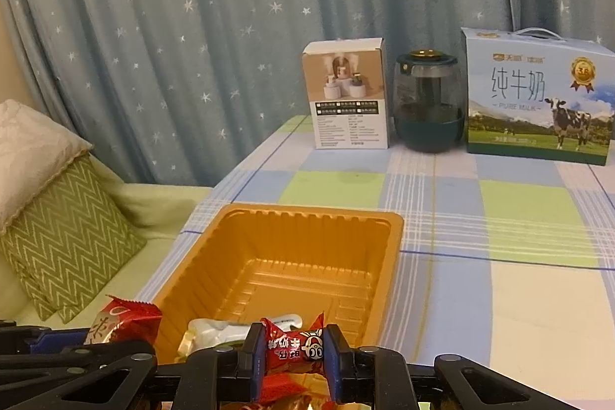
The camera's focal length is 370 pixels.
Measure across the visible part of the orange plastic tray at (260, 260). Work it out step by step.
Physical size ≈ 22.6 cm
Edge pixels: (162, 286), (395, 266)
Size in pixels = √((395 - 162)² + (286 - 266)²) = 234 px
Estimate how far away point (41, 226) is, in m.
0.87
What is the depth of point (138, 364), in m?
0.09
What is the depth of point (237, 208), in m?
0.44
